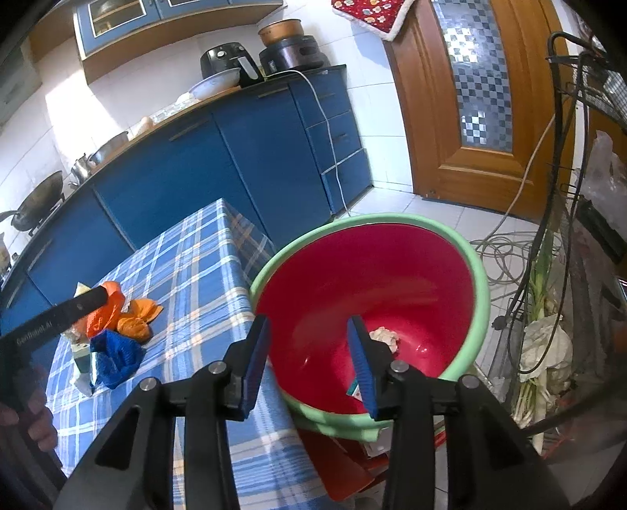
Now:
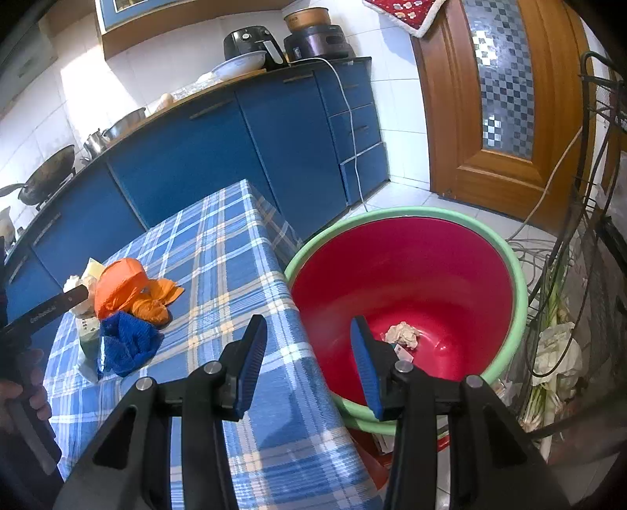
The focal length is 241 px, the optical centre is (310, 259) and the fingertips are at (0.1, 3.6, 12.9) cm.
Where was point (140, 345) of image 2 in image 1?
[125, 359]
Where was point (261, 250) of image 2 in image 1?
[228, 267]
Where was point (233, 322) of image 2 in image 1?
[201, 335]
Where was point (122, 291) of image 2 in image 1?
[105, 311]
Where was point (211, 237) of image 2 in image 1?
[187, 257]
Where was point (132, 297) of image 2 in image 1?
[113, 317]
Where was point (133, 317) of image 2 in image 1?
[118, 334]
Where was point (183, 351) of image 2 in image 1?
[161, 363]
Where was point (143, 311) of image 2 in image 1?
[127, 328]
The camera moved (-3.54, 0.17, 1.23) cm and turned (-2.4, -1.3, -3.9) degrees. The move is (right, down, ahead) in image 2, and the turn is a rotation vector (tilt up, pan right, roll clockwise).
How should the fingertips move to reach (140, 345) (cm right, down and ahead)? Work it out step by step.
Same point in image 1: (125, 359)
Lens distortion: too large to triangulate
Depth ≈ 18.3 cm
Right of the camera ≈ -16.8 cm
Down from the camera ≈ 8.5 cm
Offset = (right, down, depth) − fingertips = (-16.8, 8.5, 18.3) − (0.1, 3.6, 12.9) = (-16.9, 4.9, 5.4) cm
Between the fingers? no
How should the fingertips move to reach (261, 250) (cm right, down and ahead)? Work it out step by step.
Same point in image 1: (228, 267)
Lens distortion: too large to triangulate
Depth ≈ 26.3 cm
Right of the camera = (x − centre x) × depth ÷ focal length = (261 − 310) × 26.3 ÷ 241 = -5.3 cm
Down from the camera = (y − centre y) × depth ÷ focal length = (250 − 259) × 26.3 ÷ 241 = -1.0 cm
Offset = (right, down, depth) − fingertips = (-5.3, -1.0, 26.3) − (0.1, 3.6, 12.9) = (-5.4, -4.6, 13.4) cm
Between the fingers? no
